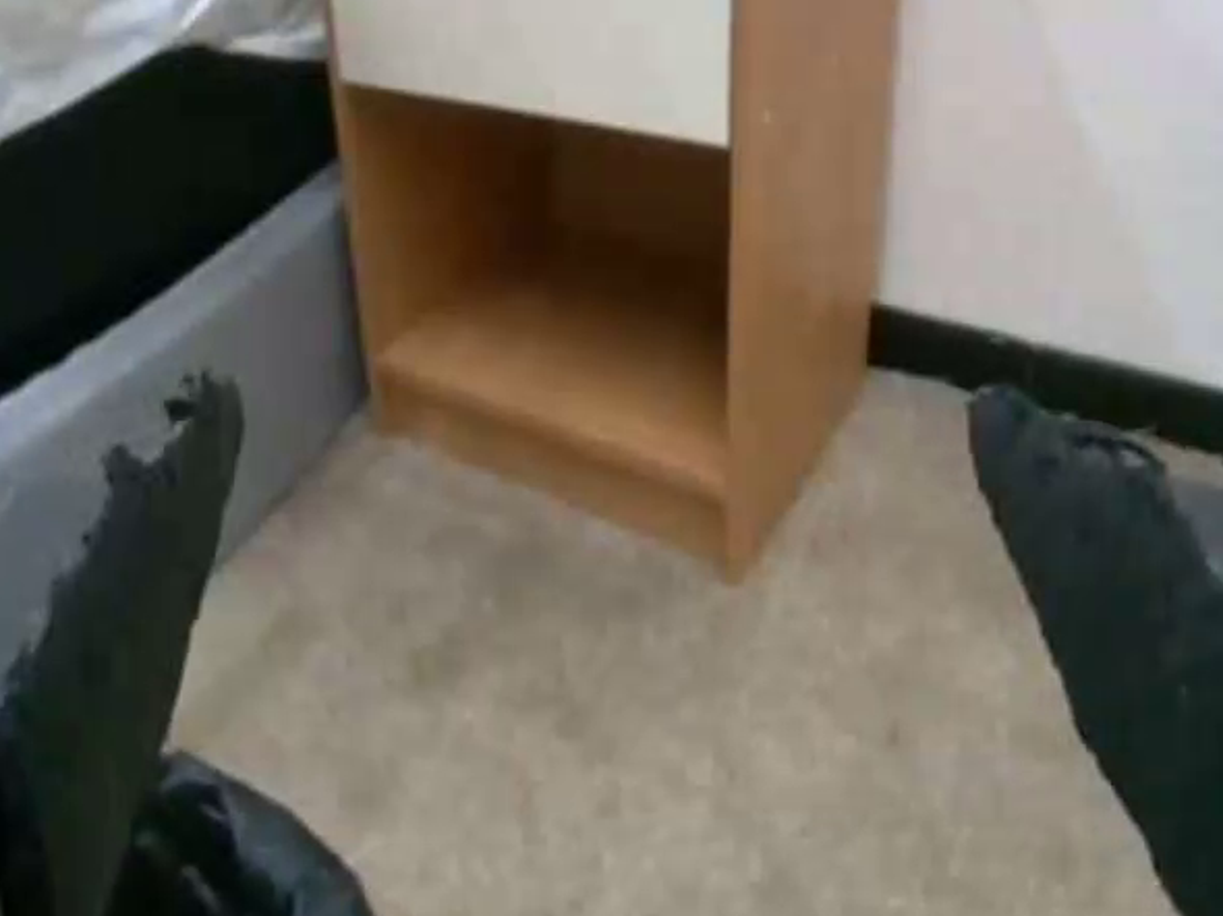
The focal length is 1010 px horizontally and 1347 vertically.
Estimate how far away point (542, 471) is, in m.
0.918
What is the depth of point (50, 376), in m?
0.744
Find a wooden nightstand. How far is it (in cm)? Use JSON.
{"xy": [614, 5], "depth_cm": 70.1}
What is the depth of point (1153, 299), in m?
0.865
